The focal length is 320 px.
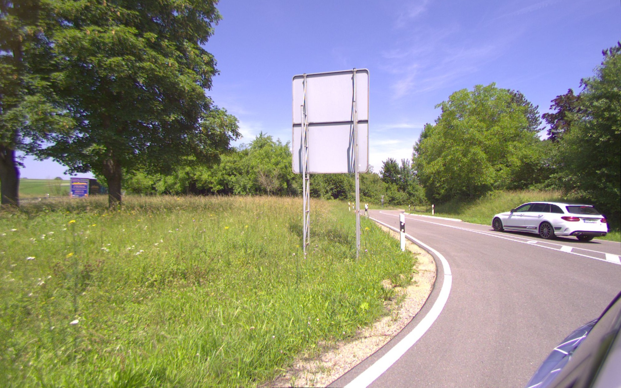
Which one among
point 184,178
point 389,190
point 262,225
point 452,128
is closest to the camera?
point 262,225

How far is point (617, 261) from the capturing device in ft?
25.1

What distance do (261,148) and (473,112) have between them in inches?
1029

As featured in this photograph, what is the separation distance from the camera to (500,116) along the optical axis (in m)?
30.8

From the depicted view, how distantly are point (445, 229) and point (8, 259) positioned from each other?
48.4 feet

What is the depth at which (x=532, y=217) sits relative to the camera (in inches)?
523

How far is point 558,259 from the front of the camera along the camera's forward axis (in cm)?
778

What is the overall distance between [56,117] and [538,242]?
15.9 m

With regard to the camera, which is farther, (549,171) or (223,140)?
(549,171)

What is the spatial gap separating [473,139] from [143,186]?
147 feet

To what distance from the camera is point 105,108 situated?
13.9 meters

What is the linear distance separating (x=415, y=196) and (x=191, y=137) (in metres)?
73.1

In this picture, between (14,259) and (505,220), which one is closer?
(14,259)

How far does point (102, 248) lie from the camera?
247 inches

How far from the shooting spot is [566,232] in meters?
11.8

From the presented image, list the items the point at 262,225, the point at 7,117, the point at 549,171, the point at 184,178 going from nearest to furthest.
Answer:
the point at 262,225
the point at 7,117
the point at 549,171
the point at 184,178

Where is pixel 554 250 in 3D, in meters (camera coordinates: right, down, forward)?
(7.01, 1.64, 9.06)

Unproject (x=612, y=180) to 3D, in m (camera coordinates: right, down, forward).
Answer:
(16.31, -0.48, 17.08)

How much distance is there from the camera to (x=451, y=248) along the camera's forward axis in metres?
9.08

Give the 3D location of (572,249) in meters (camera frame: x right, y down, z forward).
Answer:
(7.74, 1.66, 9.34)

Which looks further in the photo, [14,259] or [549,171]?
[549,171]

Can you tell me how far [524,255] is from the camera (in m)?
8.15

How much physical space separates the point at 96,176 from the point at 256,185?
29780mm
